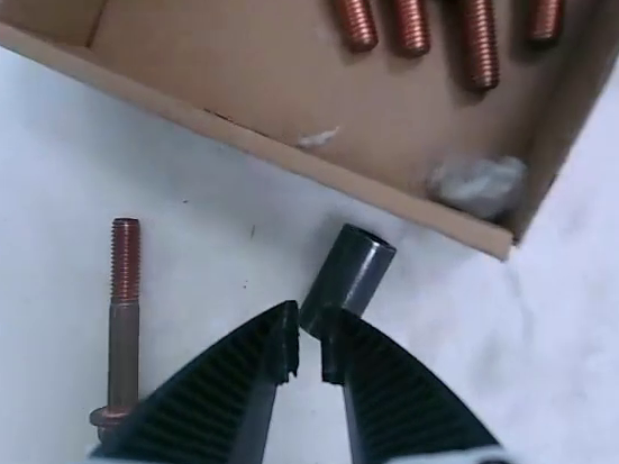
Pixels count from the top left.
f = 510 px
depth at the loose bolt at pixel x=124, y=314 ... 0.175 m
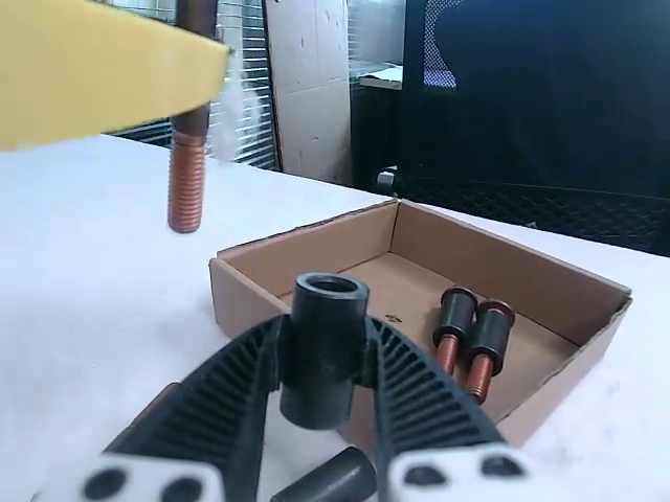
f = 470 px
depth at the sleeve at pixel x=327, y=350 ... 0.115 m
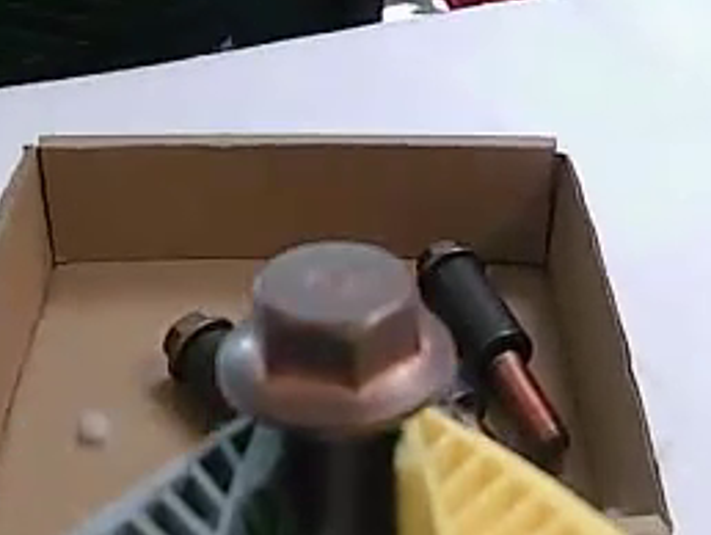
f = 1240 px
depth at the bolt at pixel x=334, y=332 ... 0.117 m
